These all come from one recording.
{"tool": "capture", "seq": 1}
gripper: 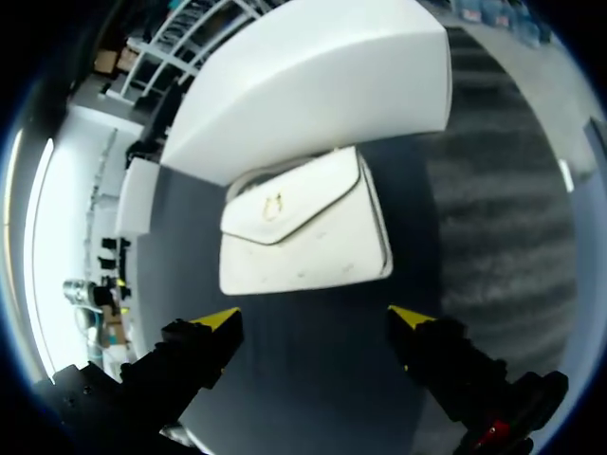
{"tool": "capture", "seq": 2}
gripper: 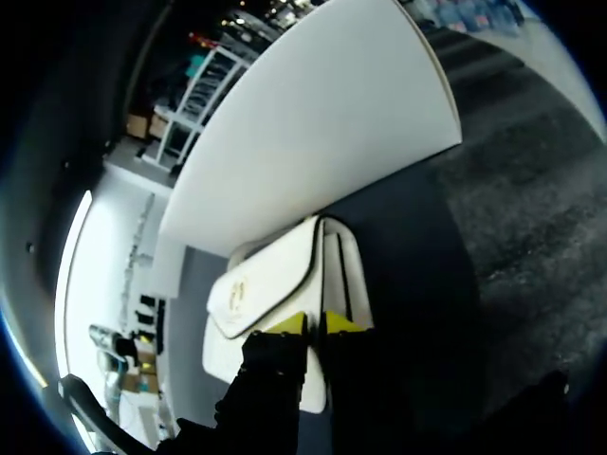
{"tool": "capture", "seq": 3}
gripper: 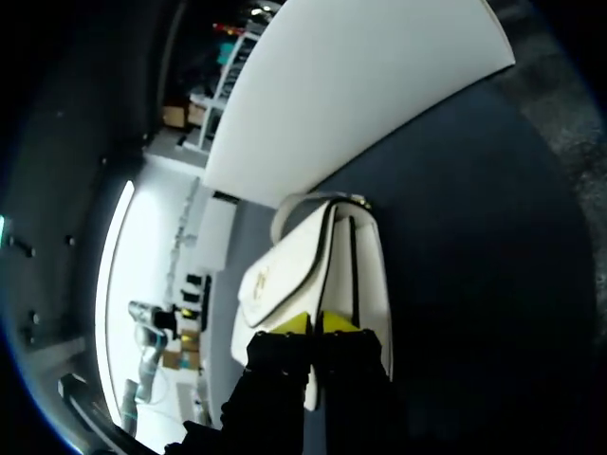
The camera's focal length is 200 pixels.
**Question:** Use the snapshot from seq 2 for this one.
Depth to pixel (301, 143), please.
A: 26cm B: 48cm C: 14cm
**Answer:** C

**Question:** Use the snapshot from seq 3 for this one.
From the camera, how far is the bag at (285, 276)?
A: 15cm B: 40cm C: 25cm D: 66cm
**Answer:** A

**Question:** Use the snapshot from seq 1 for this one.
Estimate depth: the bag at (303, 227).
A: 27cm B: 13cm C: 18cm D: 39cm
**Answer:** C

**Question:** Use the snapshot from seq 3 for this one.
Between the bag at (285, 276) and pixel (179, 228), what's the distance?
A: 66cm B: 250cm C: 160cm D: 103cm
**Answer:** B

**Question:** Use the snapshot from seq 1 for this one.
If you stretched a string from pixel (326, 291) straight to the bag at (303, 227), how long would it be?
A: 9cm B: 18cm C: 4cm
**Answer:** A

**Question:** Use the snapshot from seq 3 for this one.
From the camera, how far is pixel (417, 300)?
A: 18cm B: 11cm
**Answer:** B

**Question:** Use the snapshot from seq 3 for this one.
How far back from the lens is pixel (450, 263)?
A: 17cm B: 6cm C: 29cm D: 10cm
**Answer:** D

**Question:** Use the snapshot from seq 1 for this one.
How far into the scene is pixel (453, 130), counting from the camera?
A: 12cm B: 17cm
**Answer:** B

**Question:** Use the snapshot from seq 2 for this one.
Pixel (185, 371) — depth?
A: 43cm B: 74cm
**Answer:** A

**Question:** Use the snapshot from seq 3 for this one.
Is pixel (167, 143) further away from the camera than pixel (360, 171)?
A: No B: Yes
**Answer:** B

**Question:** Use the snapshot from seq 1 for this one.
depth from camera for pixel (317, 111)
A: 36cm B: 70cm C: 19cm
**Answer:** C

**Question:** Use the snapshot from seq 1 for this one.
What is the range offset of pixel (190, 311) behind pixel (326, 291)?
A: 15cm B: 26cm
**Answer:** A

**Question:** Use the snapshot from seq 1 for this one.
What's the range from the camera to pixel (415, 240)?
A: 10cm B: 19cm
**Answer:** B

